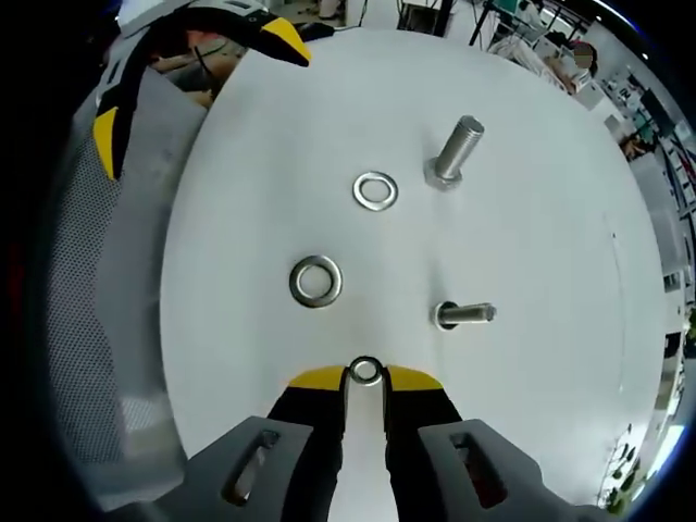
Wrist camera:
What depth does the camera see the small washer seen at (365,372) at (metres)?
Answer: About 0.126 metres.
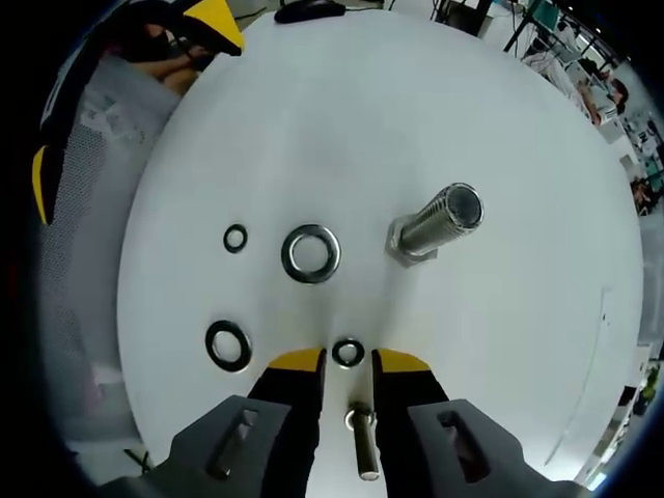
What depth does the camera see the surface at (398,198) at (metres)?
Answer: About 0.135 metres.
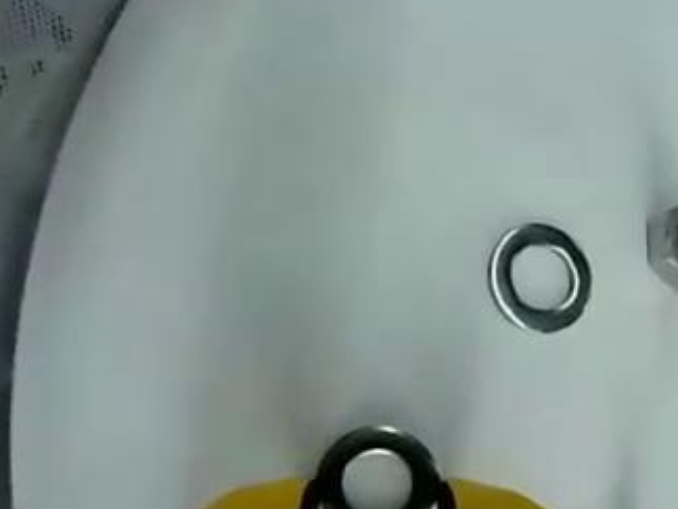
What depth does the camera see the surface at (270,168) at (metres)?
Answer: About 0.148 metres.
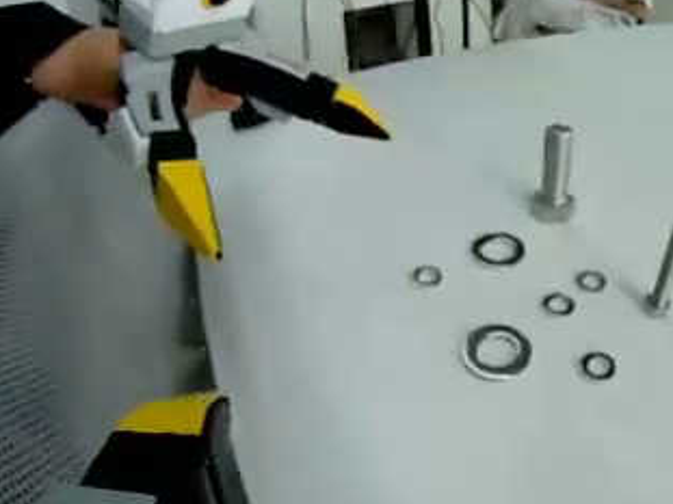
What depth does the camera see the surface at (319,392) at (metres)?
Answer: About 0.232 metres.
